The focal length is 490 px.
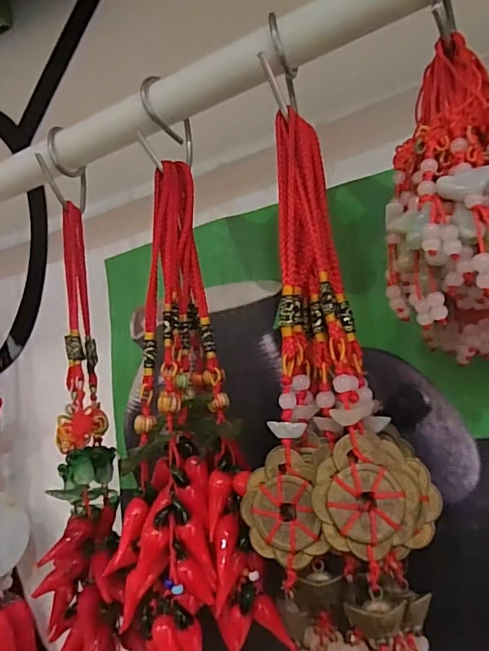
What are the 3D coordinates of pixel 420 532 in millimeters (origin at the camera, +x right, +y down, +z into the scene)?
(60, 71, 168)

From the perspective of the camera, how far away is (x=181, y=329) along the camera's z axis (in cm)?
21.9

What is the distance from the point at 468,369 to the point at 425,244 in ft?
0.316

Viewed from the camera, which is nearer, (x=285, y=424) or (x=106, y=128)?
(x=285, y=424)

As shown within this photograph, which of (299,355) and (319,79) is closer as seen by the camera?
(299,355)

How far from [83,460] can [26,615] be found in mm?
134

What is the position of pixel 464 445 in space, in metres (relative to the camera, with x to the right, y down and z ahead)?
(0.094, 0.051, 0.211)

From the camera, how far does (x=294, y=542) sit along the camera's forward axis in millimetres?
164

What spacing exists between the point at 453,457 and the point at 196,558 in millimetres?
116

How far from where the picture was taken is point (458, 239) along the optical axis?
13.7 centimetres

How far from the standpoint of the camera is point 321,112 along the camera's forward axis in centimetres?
25.2

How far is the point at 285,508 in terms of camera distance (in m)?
0.167

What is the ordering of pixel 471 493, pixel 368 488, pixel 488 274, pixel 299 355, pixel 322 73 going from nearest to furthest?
1. pixel 488 274
2. pixel 368 488
3. pixel 299 355
4. pixel 471 493
5. pixel 322 73

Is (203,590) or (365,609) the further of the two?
(203,590)

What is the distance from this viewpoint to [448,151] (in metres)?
0.149

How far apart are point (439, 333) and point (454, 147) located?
7.0 centimetres

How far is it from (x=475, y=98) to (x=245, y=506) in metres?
0.154

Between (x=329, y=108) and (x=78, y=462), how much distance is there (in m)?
0.212

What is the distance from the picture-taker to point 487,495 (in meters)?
0.206

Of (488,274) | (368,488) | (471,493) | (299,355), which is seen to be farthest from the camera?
(471,493)

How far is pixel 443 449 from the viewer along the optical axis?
0.214 meters

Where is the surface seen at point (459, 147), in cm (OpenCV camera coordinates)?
(6.4, -5.3, 14.7)

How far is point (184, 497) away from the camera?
189 millimetres
